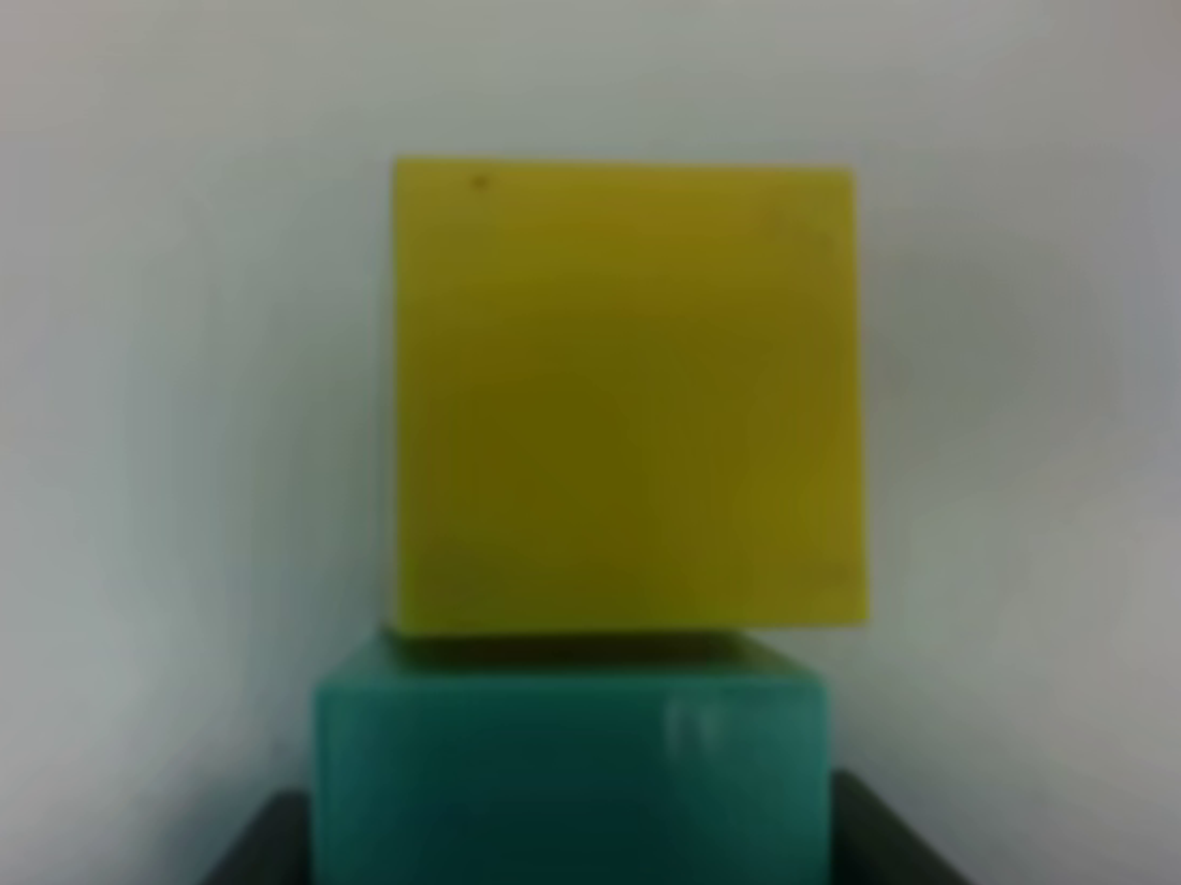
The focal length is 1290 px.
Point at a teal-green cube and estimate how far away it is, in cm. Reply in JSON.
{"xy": [574, 836], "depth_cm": 10.2}
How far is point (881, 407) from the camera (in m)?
0.15
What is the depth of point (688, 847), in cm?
10.3
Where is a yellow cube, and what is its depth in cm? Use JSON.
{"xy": [632, 428], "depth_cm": 10.6}
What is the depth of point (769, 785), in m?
0.10
